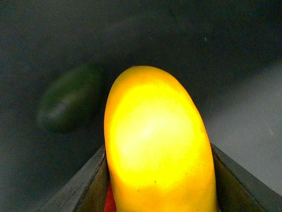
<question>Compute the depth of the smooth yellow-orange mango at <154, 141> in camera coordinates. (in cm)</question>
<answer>That's 7.2 cm.</answer>
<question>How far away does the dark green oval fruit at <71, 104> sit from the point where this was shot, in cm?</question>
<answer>The depth is 20.8 cm.</answer>
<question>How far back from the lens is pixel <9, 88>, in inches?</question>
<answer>It's 12.0 in away.</answer>
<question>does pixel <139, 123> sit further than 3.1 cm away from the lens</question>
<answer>Yes.</answer>
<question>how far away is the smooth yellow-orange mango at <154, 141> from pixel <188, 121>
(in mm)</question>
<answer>About 18 mm apart.</answer>
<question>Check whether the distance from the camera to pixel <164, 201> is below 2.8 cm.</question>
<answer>No.</answer>
